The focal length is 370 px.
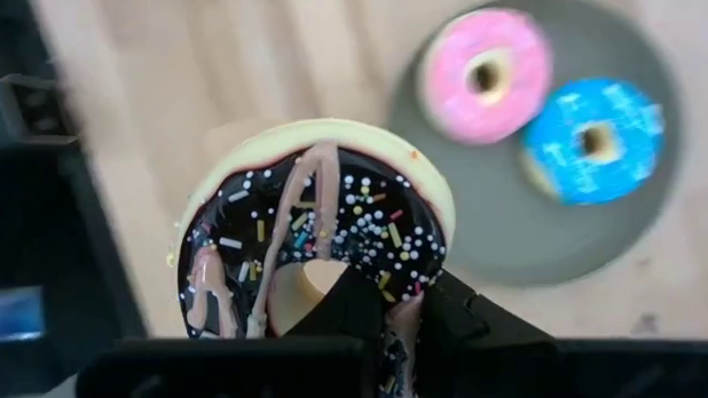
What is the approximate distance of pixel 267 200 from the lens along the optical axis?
79mm

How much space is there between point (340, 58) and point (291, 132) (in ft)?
0.66

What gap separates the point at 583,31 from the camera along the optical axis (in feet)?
0.83

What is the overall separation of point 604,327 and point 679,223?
0.09 metres

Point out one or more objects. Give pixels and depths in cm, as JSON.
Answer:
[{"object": "pink donut", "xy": [488, 73], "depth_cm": 22.6}, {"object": "grey plate", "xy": [627, 236], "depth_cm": 25.5}, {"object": "brown sprinkled donut", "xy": [319, 236], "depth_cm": 8.0}]

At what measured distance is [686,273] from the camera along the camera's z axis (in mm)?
268

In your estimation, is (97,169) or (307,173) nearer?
(307,173)

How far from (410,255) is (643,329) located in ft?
0.97

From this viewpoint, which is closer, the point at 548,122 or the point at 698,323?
the point at 548,122

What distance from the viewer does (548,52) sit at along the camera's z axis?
0.834ft

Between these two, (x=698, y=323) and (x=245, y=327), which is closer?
(x=245, y=327)

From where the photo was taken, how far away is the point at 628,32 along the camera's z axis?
0.25 meters

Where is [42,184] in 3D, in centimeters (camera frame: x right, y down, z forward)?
(-23.9, -1.1, 28.1)

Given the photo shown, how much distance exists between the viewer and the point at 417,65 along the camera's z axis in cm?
26.0

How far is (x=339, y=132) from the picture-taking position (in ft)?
0.26

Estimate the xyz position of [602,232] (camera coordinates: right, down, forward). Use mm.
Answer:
(172, 23, 256)

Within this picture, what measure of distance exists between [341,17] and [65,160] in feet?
0.76

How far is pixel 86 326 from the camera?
29.4 cm
